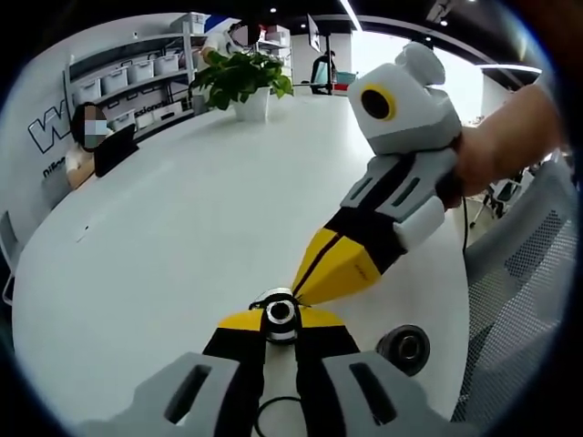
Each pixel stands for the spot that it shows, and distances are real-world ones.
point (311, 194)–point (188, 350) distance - 0.23m.
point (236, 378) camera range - 0.05m.
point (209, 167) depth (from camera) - 0.35m.
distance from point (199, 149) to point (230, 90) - 0.28m.
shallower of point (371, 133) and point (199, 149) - Point (371, 133).
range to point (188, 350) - 0.11m.
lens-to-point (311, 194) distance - 0.26m.
